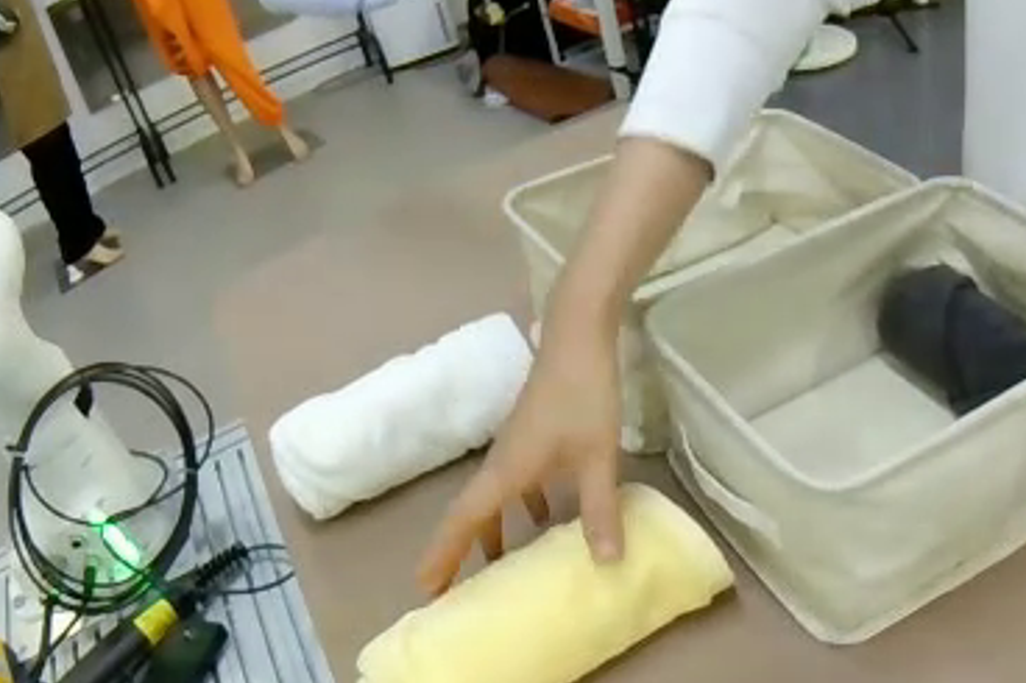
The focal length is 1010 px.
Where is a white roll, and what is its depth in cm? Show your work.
Location: (436, 402)
Opposite edges: (382, 368), (431, 468)
Size in pixels = √((431 - 382)² + (468 - 368)²) = 111 px
Physical size ≈ 8.4 cm
Distance from the camera = focal length · physical size / size in pixels = 1010 · 8.4 / 111 = 76.4 cm
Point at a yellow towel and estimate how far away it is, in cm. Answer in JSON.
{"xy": [466, 664], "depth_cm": 55.7}
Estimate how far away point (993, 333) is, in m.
0.655
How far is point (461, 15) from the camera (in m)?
4.049
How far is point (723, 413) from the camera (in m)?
0.567
